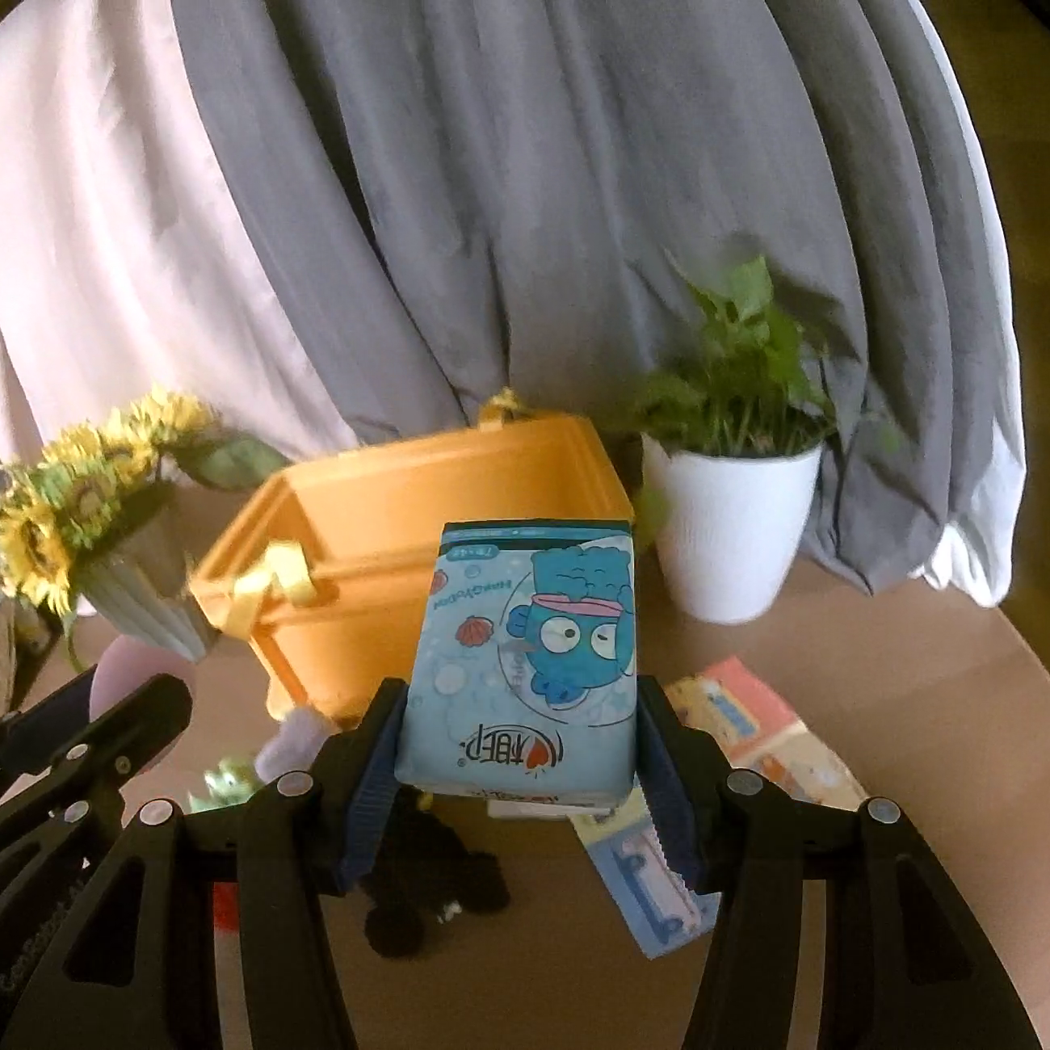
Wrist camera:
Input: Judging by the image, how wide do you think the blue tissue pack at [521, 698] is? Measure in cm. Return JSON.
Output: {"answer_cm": 4.8}
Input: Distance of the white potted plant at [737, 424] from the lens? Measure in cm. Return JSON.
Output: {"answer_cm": 33.1}
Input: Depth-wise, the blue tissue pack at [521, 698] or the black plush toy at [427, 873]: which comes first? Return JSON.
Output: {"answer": "blue tissue pack"}
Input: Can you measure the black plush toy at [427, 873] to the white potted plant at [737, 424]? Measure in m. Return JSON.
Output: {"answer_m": 0.351}
